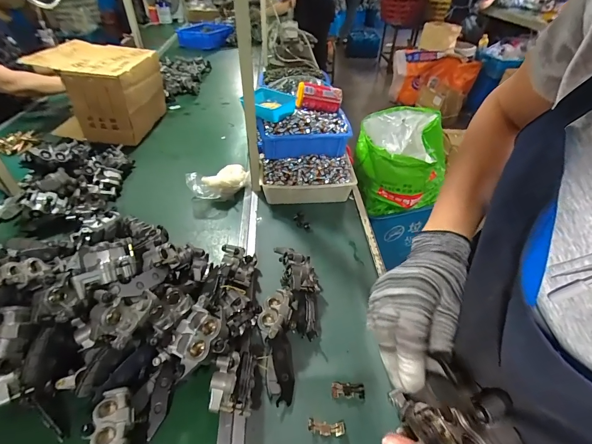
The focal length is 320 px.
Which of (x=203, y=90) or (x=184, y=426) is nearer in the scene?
(x=184, y=426)

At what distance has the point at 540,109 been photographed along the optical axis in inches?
13.21

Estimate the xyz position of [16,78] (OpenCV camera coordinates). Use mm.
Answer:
(-919, -472, 1047)

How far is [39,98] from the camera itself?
114.1cm

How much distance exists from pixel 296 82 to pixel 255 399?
32.69 inches

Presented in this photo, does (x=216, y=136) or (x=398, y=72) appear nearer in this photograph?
(x=216, y=136)

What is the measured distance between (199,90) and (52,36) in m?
0.499

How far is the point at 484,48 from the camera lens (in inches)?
91.60

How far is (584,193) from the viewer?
0.610 ft

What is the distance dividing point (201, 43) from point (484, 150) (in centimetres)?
184.1

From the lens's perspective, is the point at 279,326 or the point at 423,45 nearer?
the point at 279,326

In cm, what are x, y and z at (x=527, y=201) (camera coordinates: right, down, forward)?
(14.8, -1.3, 20.4)

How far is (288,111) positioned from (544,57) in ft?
1.914

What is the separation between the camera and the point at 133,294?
463mm

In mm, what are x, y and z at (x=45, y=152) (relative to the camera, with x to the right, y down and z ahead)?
(-620, -171, 789)

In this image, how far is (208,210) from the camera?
32.51 inches

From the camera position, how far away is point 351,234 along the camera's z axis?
2.472 ft

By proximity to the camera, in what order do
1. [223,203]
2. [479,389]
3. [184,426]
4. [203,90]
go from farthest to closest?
[203,90] → [223,203] → [184,426] → [479,389]

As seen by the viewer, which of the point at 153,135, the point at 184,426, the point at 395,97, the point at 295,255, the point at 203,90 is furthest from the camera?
the point at 395,97

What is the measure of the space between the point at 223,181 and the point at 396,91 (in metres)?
2.206

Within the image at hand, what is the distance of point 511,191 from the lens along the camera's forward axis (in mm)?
226

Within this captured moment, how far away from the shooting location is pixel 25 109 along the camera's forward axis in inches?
45.51

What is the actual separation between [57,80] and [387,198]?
1.243 metres
